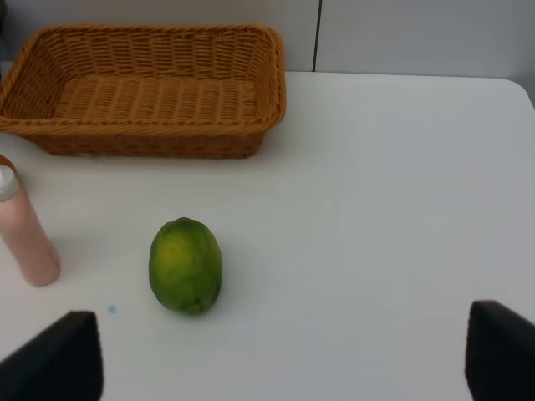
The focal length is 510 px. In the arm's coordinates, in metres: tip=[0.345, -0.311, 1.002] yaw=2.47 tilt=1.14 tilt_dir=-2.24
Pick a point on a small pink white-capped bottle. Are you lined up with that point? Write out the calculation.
Small pink white-capped bottle: pixel (25, 237)
Where the gripper would land if lowered vertically: below the image
Gap right in the image ~ -0.180 m
Gap up in the image ~ 0.188 m
Image right, in the arm's axes = (cos(yaw), sin(yaw)) = (cos(2.47), sin(2.47)) = (-0.783, 0.622)
Image up, in the arm's axes = (-sin(yaw), cos(yaw)) = (-0.622, -0.783)
Move = gap right * image right + gap up * image up = -0.180 * (-0.783, 0.622) + 0.188 * (-0.622, -0.783) = (0.024, -0.259) m
Goal = tip + move = (0.345, -0.311) + (0.024, -0.259) = (0.369, -0.570) m
Length of the move = sqrt(0.024**2 + (-0.259)**2) = 0.260 m
Lined up (within 0.02 m)? 0.260 >= 0.02, so no
